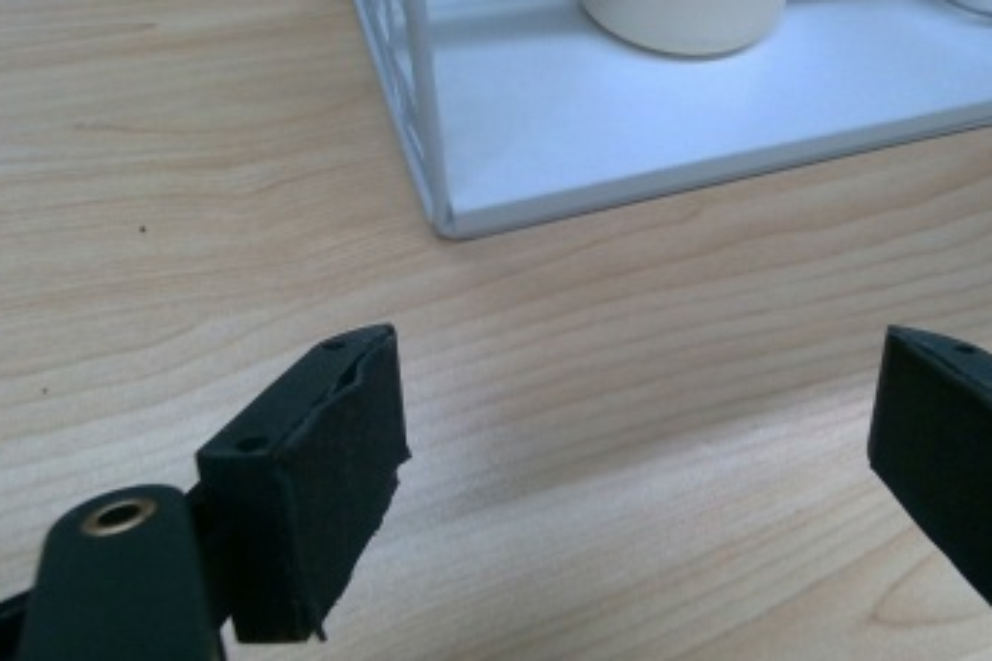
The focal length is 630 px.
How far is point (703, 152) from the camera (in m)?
0.209
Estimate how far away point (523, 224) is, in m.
0.201
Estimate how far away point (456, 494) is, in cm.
15.4
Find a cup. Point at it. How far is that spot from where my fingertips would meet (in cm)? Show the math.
Where the fingertips would meet: pixel (628, 367), depth: about 11.4 cm
Cup: pixel (694, 15), depth: about 22.3 cm
Forward = object depth - fingertip depth = 22.3 - 11.4 = 10.9 cm
Right of the fingertips: about 3.3 cm
Down from the fingertips: about -11.8 cm
Distance = sqrt(forward^2 + right^2 + down^2) = sqrt(10.9^2 + 3.3^2 + (-11.8)^2) = 16.4 cm
